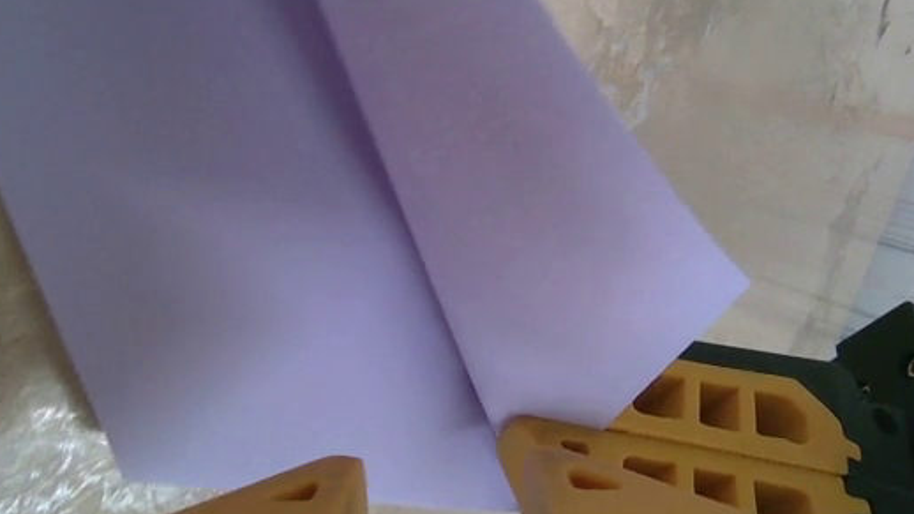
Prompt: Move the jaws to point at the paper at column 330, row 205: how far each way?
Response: 1.8 cm to the left, 2.4 cm up

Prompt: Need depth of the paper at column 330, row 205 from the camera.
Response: 11.7 cm

